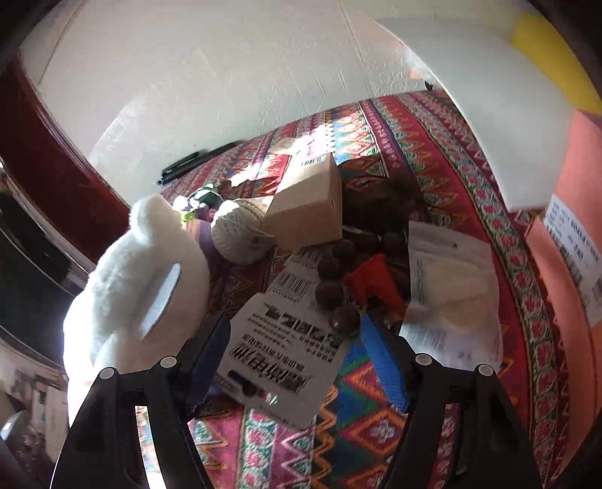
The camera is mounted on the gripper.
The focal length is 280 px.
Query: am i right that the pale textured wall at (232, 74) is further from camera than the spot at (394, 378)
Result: yes
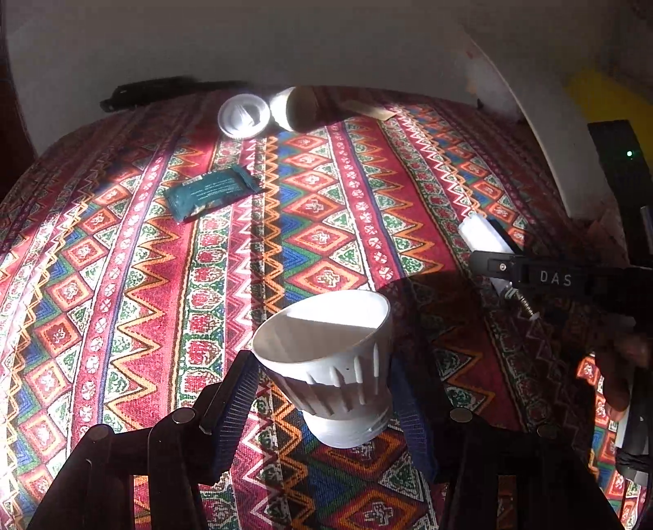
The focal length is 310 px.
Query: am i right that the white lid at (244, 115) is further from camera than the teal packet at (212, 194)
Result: yes
